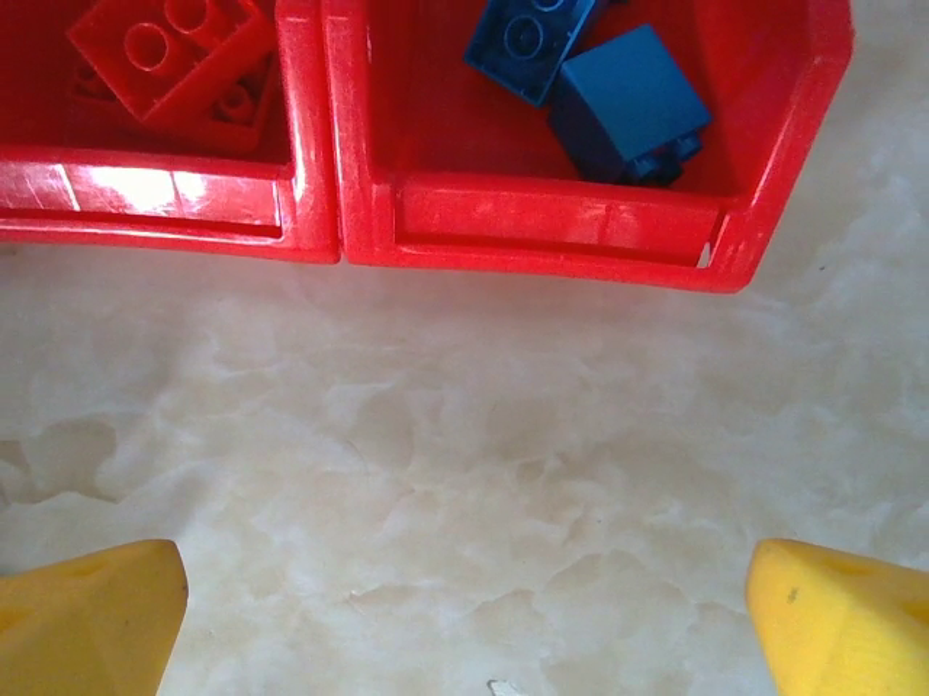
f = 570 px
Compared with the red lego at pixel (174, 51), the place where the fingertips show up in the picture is lower.
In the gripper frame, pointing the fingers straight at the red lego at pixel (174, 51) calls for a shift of 8 centimeters left and 8 centimeters up.
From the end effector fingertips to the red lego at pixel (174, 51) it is 17 centimeters.
